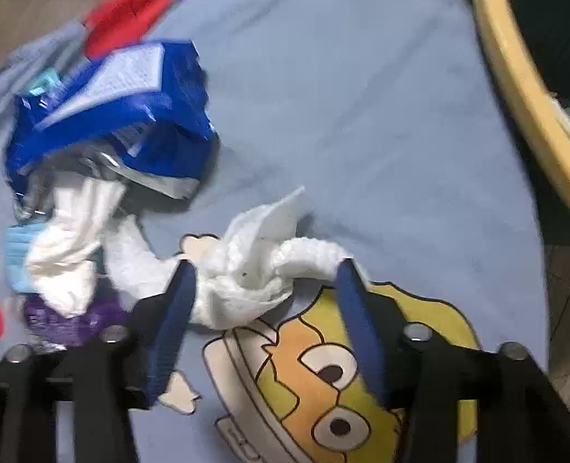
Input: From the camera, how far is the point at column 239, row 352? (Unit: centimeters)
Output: 16.7 cm, roughly.
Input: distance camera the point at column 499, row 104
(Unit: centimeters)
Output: I'd say 13.5 cm.
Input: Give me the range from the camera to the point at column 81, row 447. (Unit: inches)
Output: Close to 1.8 in.
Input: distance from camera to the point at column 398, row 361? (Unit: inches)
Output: Roughly 2.9 in.
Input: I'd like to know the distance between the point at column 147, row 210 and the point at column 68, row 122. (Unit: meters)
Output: Roughly 0.069 m in a straight line.
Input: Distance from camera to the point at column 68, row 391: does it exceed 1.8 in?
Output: yes
